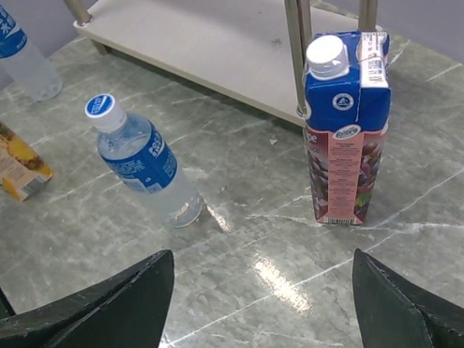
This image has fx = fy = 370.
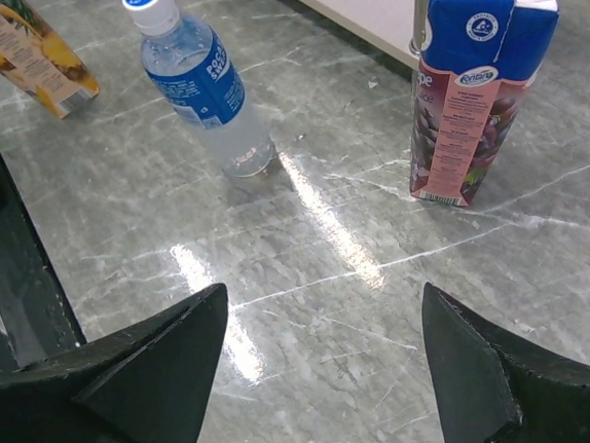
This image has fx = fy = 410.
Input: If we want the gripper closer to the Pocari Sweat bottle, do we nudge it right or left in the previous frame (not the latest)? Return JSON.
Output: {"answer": "left"}
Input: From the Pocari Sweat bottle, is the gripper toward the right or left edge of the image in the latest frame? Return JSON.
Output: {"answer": "right"}
